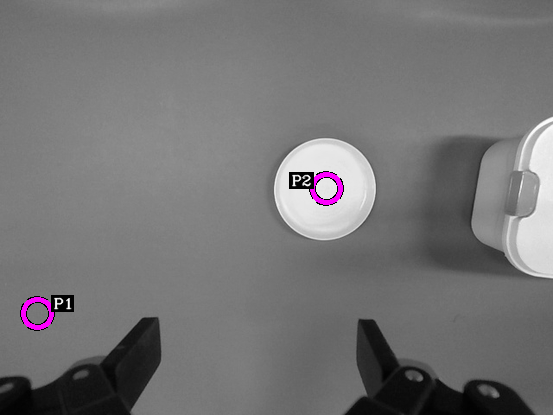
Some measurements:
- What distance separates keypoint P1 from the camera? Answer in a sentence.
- I'd estimate 64.7 cm.
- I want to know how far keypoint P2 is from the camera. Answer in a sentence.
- Its depth is about 62.5 cm.
